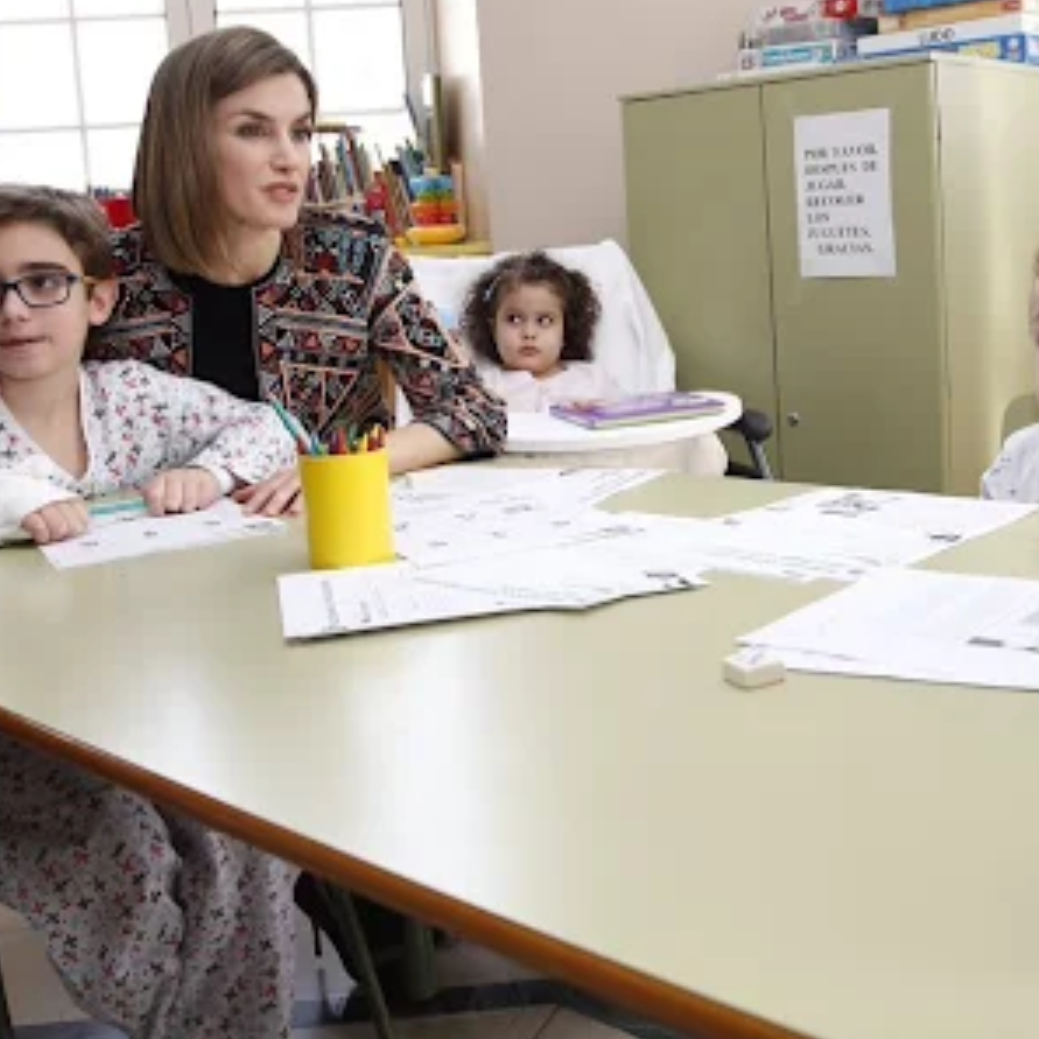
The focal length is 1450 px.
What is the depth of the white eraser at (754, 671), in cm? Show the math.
Opposite edges: (722, 674), (787, 670)
Actual size ≈ 4.0 cm
Size in the image = sqrt((787 - 722)^2 + (674 - 670)^2) = 65 px
Distance from the camera = focal length * actual size / size in the image = 1450 * 4.0 / 65 = 89.2 cm
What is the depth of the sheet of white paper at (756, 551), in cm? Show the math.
Opposite edges: (611, 534), (931, 555)
Actual size ≈ 28.3 cm
Size in the image = sqrt((931 - 611)^2 + (555 - 534)^2) = 321 px
Distance from the camera = focal length * actual size / size in the image = 1450 * 28.3 / 321 = 127.8 cm
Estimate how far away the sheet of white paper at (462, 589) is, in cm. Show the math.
Opposite edges: (281, 621), (698, 576)
Actual size ≈ 33.7 cm
Size in the image = sqrt((698 - 281)^2 + (621 - 576)^2) = 419 px
Distance from the camera = focal length * actual size / size in the image = 1450 * 33.7 / 419 = 116.6 cm
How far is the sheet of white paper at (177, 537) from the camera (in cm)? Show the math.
Opposite edges: (43, 555), (278, 518)
Actual size ≈ 24.7 cm
Size in the image = sqrt((278 - 43)^2 + (555 - 518)^2) = 238 px
Distance from the camera = focal length * actual size / size in the image = 1450 * 24.7 / 238 = 150.5 cm
